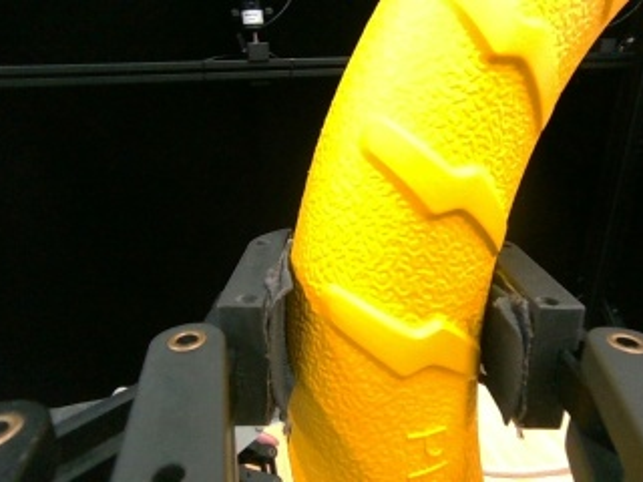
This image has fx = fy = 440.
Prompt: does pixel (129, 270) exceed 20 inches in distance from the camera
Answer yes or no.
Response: yes

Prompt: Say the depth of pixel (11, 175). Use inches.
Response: about 36.6 inches

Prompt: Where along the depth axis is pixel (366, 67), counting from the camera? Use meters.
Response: about 0.073 meters

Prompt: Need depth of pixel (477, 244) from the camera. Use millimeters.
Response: about 75 millimeters

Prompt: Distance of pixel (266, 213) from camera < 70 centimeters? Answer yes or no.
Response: no

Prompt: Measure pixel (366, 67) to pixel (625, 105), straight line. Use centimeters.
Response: about 137.6 centimeters

